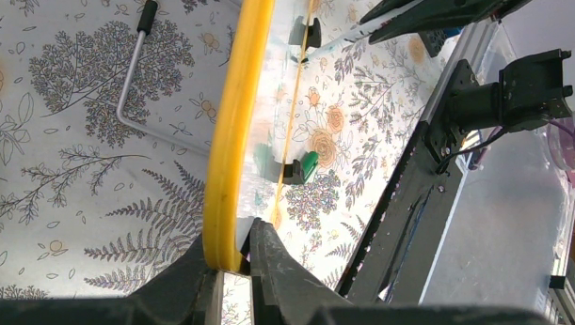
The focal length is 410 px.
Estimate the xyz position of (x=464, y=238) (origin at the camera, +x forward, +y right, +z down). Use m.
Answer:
(0.627, 0.262, 0.114)

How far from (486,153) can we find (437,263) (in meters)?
0.251

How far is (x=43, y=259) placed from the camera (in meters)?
0.242

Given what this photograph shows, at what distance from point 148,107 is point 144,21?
67 mm

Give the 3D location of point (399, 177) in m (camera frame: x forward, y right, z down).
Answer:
(0.533, 0.141, 0.021)

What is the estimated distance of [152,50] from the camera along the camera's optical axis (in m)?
0.316

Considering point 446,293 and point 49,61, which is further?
point 446,293

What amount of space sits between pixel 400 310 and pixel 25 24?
303 millimetres

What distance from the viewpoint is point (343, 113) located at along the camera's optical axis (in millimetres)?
472

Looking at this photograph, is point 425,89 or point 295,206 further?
point 425,89

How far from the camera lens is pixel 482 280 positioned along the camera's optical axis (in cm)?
65.2

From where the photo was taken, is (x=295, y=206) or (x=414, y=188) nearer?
(x=295, y=206)

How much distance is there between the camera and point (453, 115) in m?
0.625

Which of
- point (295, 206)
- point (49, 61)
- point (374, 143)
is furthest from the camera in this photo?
point (374, 143)

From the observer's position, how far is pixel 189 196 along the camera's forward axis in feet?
1.055

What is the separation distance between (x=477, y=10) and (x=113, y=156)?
27.8 centimetres

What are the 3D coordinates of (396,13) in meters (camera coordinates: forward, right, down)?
(0.322, 0.082, -0.113)

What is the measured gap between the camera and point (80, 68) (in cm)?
27.5

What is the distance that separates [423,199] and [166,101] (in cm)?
38.5

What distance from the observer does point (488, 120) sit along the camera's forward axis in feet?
1.960

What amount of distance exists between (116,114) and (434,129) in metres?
0.449

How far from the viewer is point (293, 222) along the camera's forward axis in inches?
15.63

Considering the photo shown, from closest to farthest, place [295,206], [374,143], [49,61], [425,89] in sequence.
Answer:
[49,61] → [295,206] → [374,143] → [425,89]
